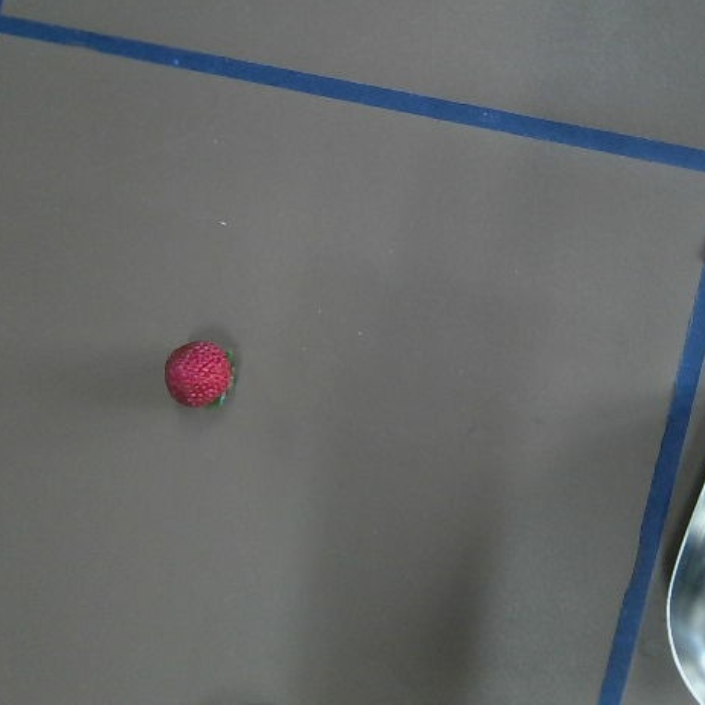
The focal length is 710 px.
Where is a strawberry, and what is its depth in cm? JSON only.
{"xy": [199, 370], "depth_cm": 33.5}
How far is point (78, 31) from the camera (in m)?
0.375
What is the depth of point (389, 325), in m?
0.349
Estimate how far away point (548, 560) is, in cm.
33.5
